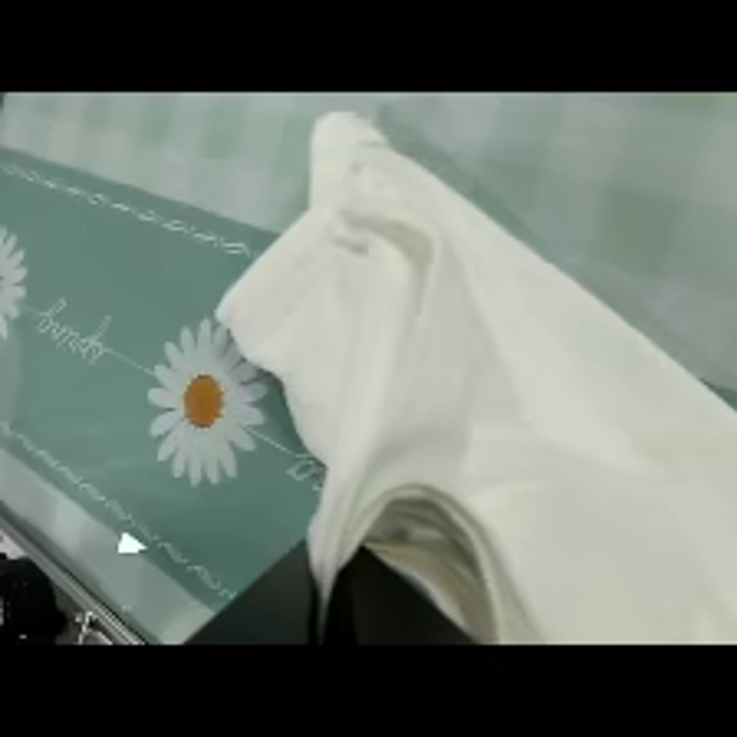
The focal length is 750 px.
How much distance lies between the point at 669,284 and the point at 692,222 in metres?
0.032

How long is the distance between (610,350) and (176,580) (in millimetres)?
351

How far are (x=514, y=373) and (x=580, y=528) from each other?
8.7cm

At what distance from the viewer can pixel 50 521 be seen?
0.656m

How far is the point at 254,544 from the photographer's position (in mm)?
524

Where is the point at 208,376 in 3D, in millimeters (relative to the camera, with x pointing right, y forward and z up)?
(-83, 564, 25)

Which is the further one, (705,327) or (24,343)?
(24,343)

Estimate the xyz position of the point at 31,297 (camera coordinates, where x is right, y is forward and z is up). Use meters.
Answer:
(-0.270, 0.706, 0.105)

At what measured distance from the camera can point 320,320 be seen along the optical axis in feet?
1.577

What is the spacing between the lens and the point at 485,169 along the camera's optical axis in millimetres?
441

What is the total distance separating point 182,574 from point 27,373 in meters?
0.264

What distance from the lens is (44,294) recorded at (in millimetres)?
695

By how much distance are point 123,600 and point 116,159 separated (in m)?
0.373

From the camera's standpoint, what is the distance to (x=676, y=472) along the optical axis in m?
0.363

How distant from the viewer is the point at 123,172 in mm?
646

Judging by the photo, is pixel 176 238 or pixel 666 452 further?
pixel 176 238

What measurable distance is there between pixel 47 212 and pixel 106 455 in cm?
25.1

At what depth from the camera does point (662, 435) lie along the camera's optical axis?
1.209ft

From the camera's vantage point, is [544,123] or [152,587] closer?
[544,123]

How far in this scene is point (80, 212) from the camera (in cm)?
67.6

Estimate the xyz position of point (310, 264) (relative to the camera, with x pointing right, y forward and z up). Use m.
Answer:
(-0.006, 0.491, 0.094)
